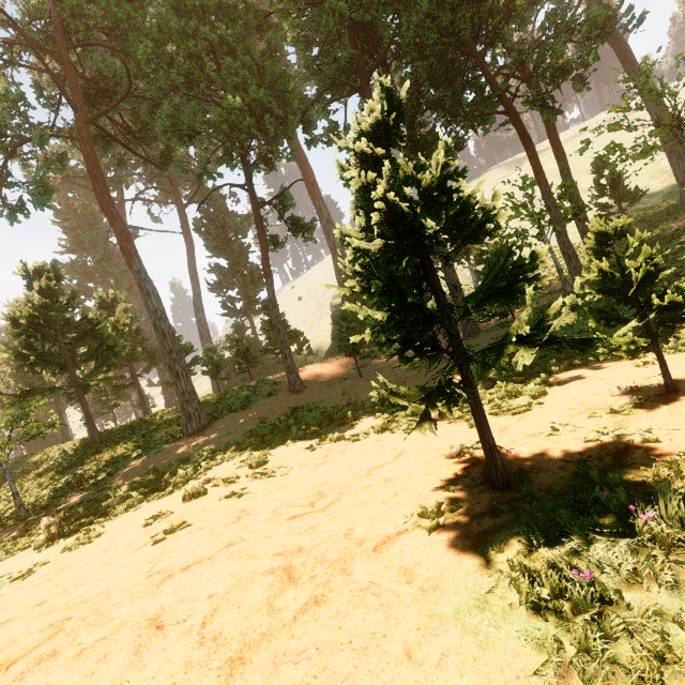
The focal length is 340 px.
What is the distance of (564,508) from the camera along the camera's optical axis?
4.20 meters

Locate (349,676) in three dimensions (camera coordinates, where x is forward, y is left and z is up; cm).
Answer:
(283, -6, -276)

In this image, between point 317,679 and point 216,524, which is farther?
point 216,524

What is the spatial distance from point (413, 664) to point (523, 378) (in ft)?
33.7

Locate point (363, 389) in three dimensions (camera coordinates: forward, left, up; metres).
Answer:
(16.36, -1.00, -2.22)

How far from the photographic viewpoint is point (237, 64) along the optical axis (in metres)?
15.7

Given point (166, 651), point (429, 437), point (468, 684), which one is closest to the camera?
point (468, 684)

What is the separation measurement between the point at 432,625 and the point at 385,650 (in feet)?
1.57

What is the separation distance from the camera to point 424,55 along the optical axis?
17781 mm

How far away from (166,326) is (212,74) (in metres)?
12.0

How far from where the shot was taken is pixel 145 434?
61.7 ft

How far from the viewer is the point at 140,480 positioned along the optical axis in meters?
12.8

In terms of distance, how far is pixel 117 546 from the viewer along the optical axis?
6.97 m

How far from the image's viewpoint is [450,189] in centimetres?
486

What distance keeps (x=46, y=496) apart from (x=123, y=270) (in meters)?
38.3

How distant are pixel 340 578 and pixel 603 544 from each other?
2757 millimetres

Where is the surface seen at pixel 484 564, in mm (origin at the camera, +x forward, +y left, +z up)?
(3699, -1532, -2399)

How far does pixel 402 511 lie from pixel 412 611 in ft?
6.91

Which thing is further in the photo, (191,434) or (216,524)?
(191,434)

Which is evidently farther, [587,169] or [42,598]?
[587,169]

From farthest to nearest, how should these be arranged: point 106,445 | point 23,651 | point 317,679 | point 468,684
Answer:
point 106,445 > point 23,651 > point 317,679 > point 468,684

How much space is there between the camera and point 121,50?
62.2ft

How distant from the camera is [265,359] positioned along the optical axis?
120 ft
